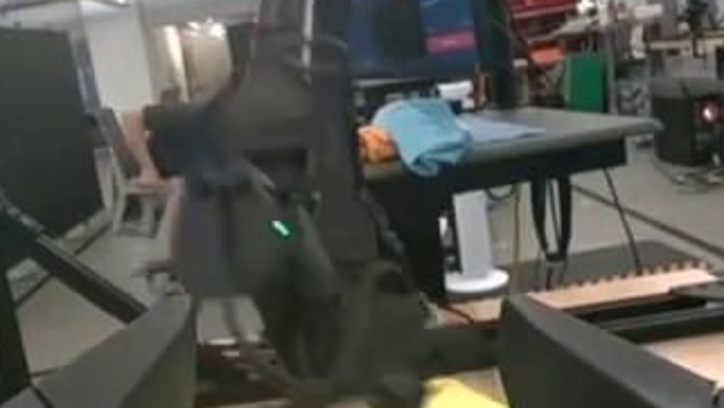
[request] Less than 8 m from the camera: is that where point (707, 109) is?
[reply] Yes.
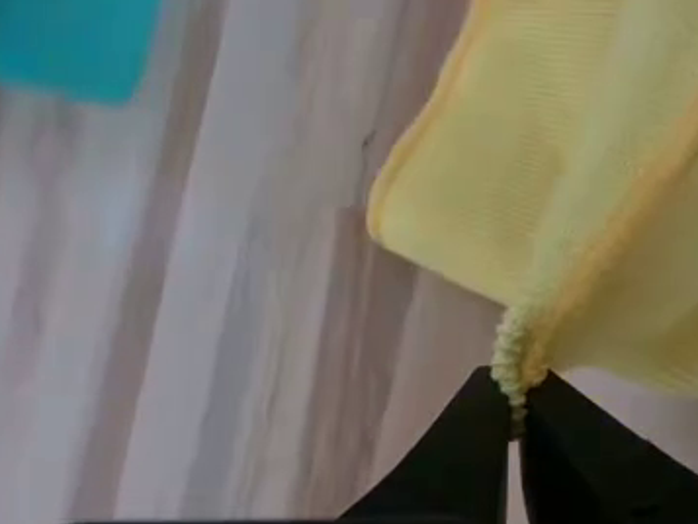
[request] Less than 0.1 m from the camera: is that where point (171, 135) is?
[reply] No.
